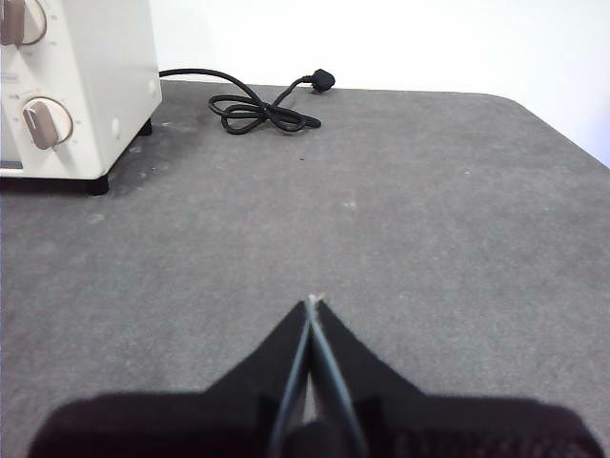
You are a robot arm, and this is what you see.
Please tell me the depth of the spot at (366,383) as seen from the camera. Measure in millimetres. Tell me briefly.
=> The spot at (366,383) sits 82 millimetres from the camera.
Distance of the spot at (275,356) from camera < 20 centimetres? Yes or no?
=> Yes.
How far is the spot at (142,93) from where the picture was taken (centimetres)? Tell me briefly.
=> The spot at (142,93) sits 45.5 centimetres from the camera.
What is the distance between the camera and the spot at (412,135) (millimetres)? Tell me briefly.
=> The spot at (412,135) is at a depth of 585 millimetres.
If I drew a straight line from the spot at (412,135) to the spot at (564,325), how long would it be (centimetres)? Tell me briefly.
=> Measured in 3D, the distance from the spot at (412,135) to the spot at (564,325) is 34.7 centimetres.
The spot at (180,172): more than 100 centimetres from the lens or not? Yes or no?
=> No.
